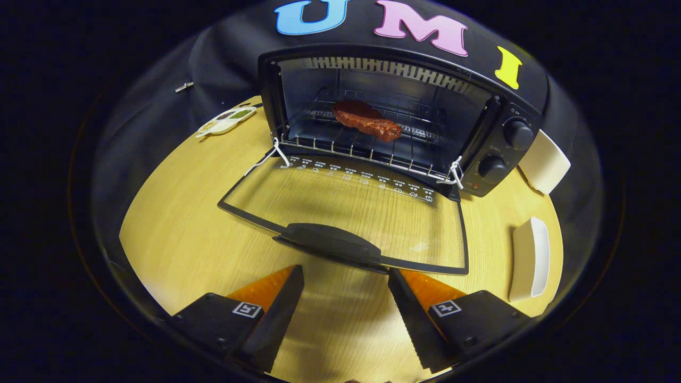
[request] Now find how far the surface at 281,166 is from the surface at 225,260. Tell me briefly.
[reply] Around 16.9 cm.
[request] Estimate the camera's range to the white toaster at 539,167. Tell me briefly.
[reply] This photo doesn't show any white toaster.
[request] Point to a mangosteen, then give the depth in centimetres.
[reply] This photo doesn't show any mangosteen.
